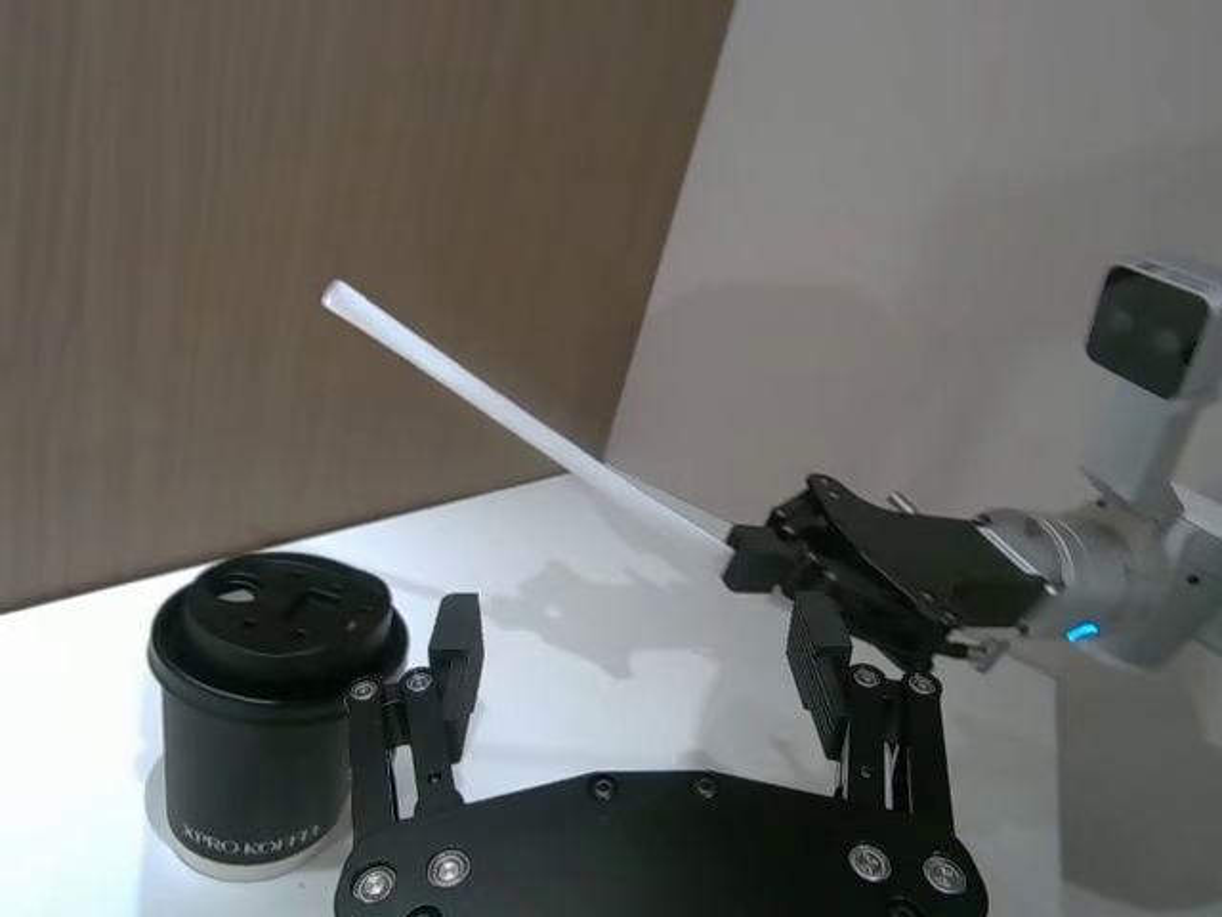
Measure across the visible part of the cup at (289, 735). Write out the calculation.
Actual span ~ 12.4 cm
Endpoints: (266, 555), (305, 858)
Span in pixels = sqrt((305 - 266)**2 + (858 - 555)**2) = 305 px
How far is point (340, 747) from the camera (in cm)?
29.1
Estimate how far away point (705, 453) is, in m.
0.85
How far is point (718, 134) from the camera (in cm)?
76.6
